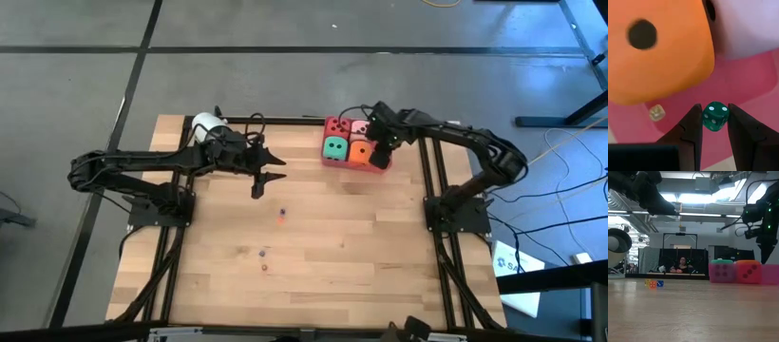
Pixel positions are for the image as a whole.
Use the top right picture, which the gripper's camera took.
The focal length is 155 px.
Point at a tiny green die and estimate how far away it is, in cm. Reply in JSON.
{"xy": [716, 118], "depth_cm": 9.5}
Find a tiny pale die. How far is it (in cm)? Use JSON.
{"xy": [657, 112], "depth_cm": 16.1}
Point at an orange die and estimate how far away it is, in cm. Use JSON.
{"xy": [640, 47], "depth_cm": 8.2}
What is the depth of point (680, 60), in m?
0.09
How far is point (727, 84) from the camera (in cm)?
17.6
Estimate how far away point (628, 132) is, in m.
0.16
